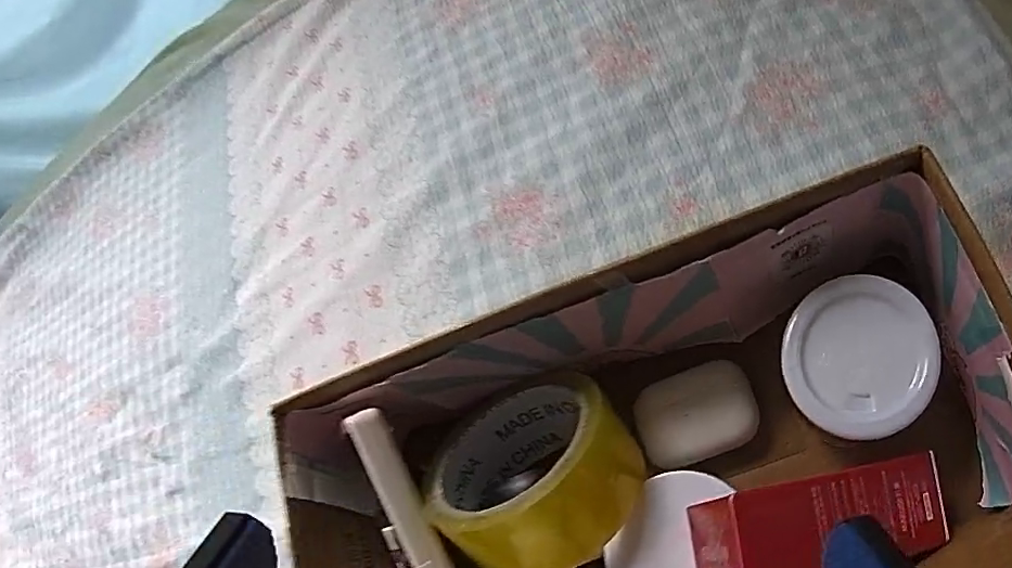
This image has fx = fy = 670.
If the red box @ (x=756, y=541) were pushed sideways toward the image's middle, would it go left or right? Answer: left
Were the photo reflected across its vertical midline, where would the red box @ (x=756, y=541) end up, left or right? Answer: left
